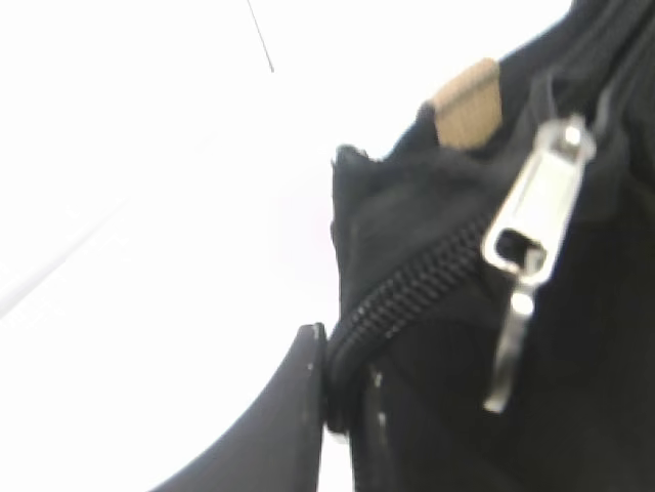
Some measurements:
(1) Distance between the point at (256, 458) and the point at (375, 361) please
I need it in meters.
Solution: 0.035
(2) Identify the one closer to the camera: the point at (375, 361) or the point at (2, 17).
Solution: point at (375, 361)
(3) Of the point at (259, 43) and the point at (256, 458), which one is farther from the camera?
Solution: point at (259, 43)
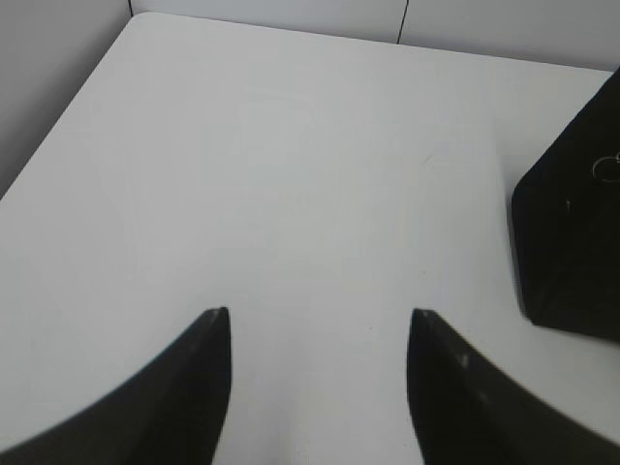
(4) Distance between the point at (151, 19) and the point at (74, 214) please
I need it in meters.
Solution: 0.357
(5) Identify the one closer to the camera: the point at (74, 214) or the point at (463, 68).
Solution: point at (74, 214)
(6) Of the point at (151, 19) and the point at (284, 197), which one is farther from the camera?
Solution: point at (151, 19)
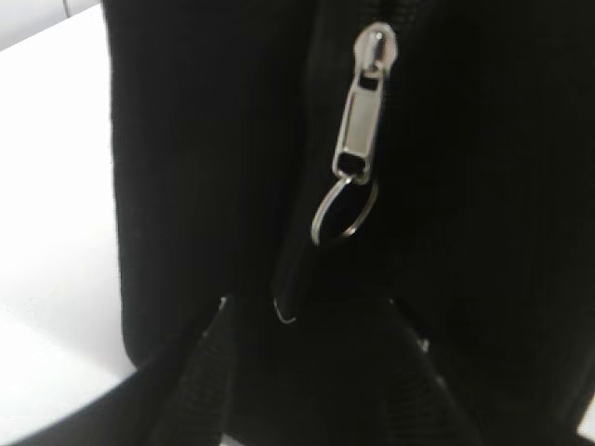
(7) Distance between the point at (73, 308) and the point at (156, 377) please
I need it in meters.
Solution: 0.148
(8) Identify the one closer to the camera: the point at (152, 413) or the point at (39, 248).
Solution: point at (152, 413)
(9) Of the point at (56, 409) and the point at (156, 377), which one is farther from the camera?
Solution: point at (56, 409)
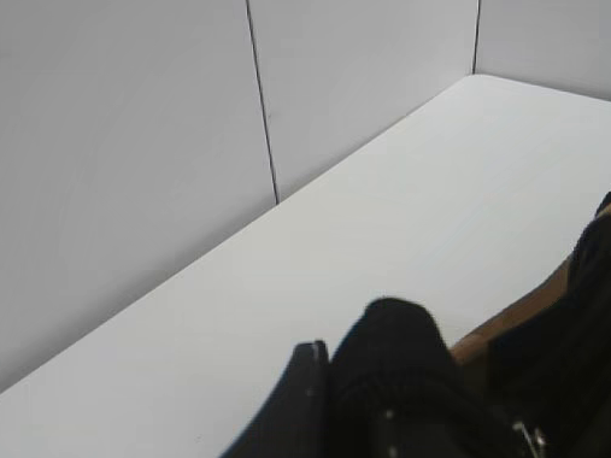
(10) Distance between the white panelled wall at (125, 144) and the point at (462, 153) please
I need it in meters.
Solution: 0.366
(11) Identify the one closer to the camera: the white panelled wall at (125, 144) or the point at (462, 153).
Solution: white panelled wall at (125, 144)
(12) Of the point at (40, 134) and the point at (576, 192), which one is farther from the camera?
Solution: point at (576, 192)
